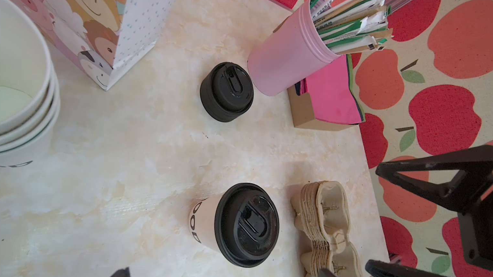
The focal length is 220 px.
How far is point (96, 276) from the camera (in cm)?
25.2
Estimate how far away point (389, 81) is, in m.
0.699
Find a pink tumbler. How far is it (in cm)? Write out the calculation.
Position in the image: (293, 52)
Edges: (275, 32), (302, 78)
Size in pixels = √((302 - 275)² + (78 - 32)²) = 53 px
Real size ≈ 9.5 cm
Distance = focal length · real size / size in pixels = 220 · 9.5 / 53 = 39.4 cm
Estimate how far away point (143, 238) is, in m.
0.288
